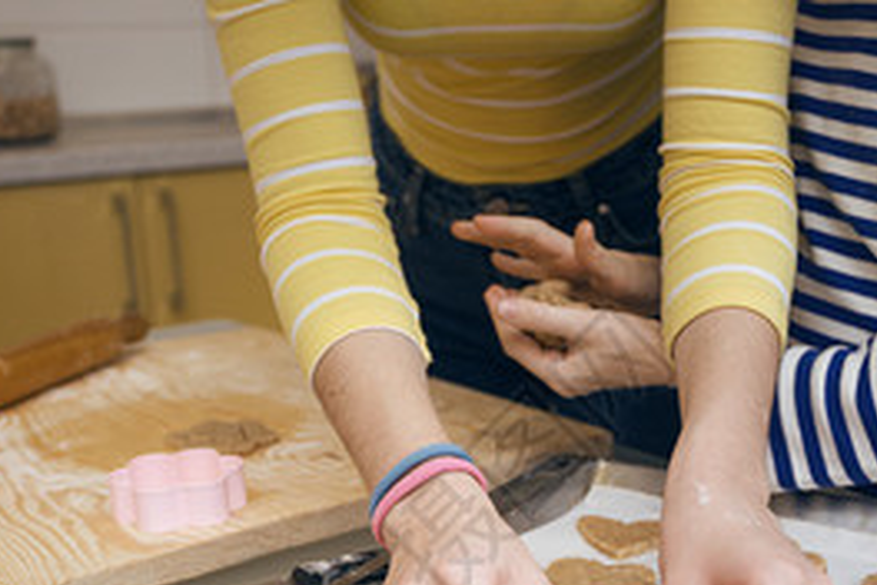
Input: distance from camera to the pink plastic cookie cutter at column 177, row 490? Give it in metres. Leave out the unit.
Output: 0.90
